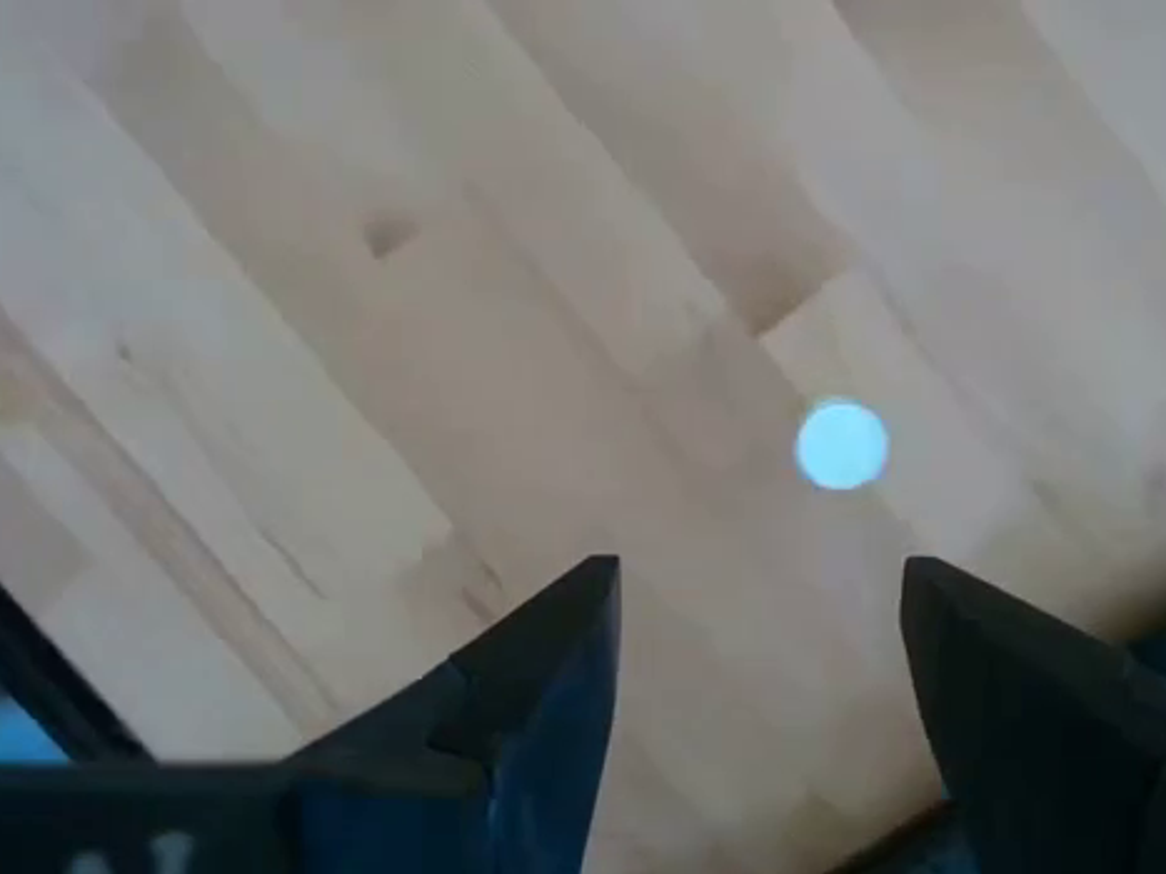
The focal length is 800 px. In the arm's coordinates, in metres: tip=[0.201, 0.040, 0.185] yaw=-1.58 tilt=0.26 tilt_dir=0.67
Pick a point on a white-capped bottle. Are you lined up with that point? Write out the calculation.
White-capped bottle: at (842, 445)
Going straight down, the gripper lands at: (814, 412)
Error right in the image ~ 0.011 m
Error up in the image ~ -0.013 m
Image right, in the arm's axes = (cos(yaw), sin(yaw)) = (cos(-1.58), sin(-1.58)) = (-0.009, -1.000)
Image up, in the arm's axes = (-sin(yaw), cos(yaw)) = (1.000, -0.009)
Move = error right * image right + error up * image up = 0.011 * (-0.009, -1.000) + (-0.013) * (1.000, -0.009) = (-0.013, -0.011) m
New position = tip + move = (0.201, 0.040) + (-0.013, -0.011) = (0.188, 0.029) m
Distance to move = sqrt((-0.013)**2 + (-0.011)**2) = 0.017 m
Lined up (within 0.02 m)? 0.017 < 0.02, so yes
